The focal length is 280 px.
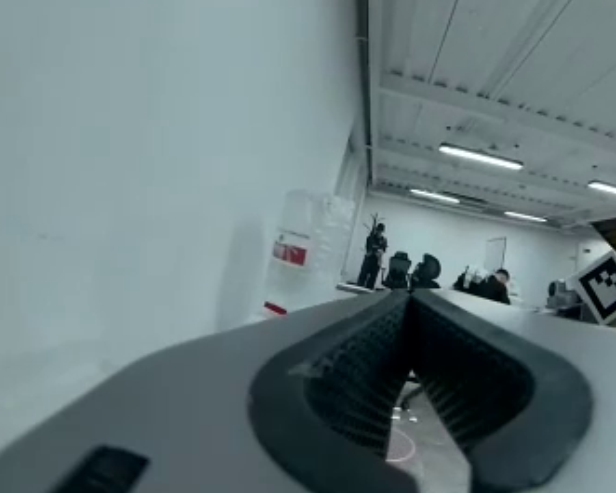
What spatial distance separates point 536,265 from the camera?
4606 millimetres

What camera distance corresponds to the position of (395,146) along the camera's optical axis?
14.057ft

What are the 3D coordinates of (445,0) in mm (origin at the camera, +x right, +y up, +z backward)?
(849, 1689, -1280)

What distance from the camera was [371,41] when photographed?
1.812m

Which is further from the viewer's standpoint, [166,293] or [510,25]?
[510,25]

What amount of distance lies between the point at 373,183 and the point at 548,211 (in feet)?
11.999

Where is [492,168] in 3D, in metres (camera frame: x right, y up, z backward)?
(3.126, 1.225, -3.995)

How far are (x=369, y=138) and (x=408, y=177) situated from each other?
1238 millimetres

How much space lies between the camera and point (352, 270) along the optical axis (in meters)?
5.559

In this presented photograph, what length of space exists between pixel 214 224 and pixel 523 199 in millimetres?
5745

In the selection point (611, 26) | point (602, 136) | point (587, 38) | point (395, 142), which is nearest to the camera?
point (611, 26)

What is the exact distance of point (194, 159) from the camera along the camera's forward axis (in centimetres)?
79.6

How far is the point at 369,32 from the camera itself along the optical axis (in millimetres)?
1713

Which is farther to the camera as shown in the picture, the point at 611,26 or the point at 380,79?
the point at 380,79

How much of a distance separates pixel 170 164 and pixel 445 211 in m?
5.340

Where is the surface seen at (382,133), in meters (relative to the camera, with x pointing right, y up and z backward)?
(1.128, 1.795, -4.145)

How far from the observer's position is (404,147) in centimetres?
425.2

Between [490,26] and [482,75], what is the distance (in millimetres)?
651

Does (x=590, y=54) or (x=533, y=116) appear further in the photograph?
(x=533, y=116)

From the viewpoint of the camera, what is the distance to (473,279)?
10.453 feet

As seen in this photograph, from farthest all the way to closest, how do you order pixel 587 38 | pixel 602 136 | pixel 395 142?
pixel 395 142 > pixel 602 136 > pixel 587 38

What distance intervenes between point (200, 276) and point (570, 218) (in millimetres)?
6446

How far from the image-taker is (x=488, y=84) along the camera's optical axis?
1.992 metres
